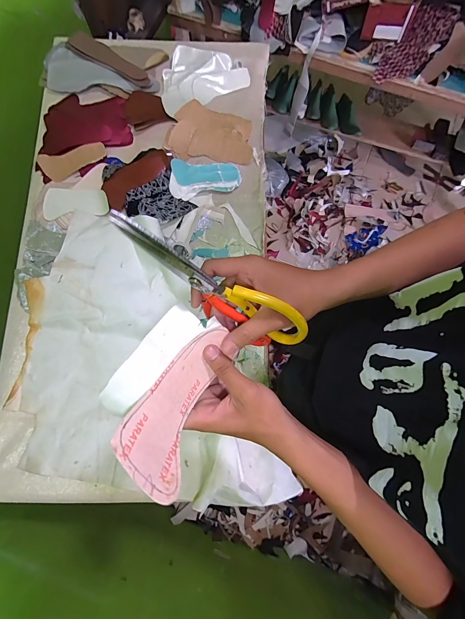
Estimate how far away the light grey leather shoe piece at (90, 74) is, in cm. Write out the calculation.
Edge pixels: (51, 49), (159, 91)
Actual size ≈ 31.5 cm
Size in pixels = √((159 − 51)² + (91 − 49)²) = 116 px
Focal length ≈ 290 px
Distance from the camera = focal length × actual size / size in pixels = 290 × 31.5 / 116 = 78.8 cm
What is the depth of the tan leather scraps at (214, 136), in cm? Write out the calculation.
Edge pixels: (167, 133), (251, 133)
Actual size ≈ 21.8 cm
Size in pixels = 251 − 167 = 84 px
Distance from the camera = focal length × actual size / size in pixels = 290 × 21.8 / 84 = 75.3 cm
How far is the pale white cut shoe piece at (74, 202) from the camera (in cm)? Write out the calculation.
Edge pixels: (42, 205), (107, 199)
Actual size ≈ 16.0 cm
Size in pixels = √((107 − 42)² + (205 − 199)²) = 65 px
Distance from the camera = focal length × actual size / size in pixels = 290 × 16.0 / 65 = 71.4 cm
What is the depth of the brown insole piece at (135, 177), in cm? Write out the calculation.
Edge pixels: (108, 203), (164, 151)
Actual size ≈ 18.9 cm
Size in pixels = √((164 − 108)² + (203 − 151)²) = 76 px
Distance from the camera = focal length × actual size / size in pixels = 290 × 18.9 / 76 = 72.1 cm
